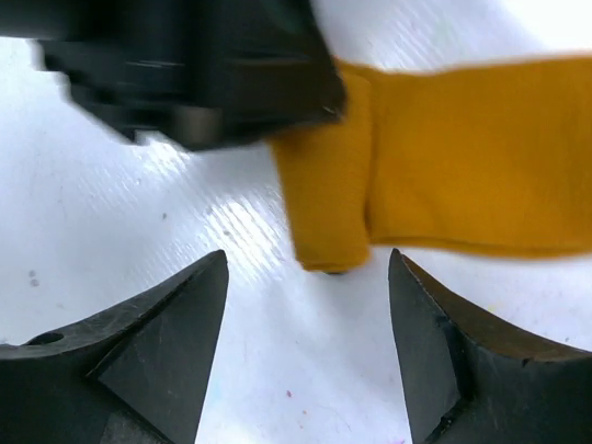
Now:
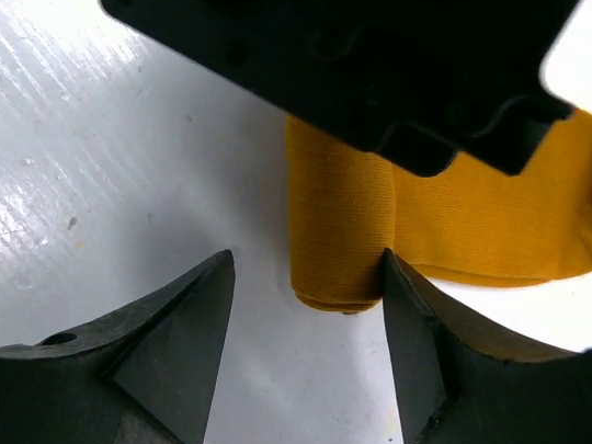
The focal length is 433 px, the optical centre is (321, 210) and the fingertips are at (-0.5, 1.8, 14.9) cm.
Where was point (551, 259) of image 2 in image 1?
[591, 226]
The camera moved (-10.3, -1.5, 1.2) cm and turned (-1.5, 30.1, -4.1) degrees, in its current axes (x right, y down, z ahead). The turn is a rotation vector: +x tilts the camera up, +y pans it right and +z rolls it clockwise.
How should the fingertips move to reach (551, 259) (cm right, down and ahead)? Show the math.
In image 1: (591, 226)
Lens distortion: small
With the camera's turn undone = (591, 226) rotated by (1.5, -30.1, 4.1) degrees = (334, 222)
Disparity in x = 334 - 551 = -217 px
Pixels from centre = 334 - 321 = 13 px
Depth = (focal length * move right - pixels from centre * move ahead) / disparity = (433 * (-10.3) - 13 * 1.2) / (-217) = (-4459.9 - 15.6) / (-217) = -4475.5 / (-217) = 20.6 cm
Right of the camera: about 11.1 cm
Down from the camera: about 2.3 cm
From the fingertips = (right, down, depth) - fingertips = (11.1, 2.3, 20.6) - (-0.5, 1.8, 14.9) = (11.6, 0.5, 5.7) cm
Between the fingers? no
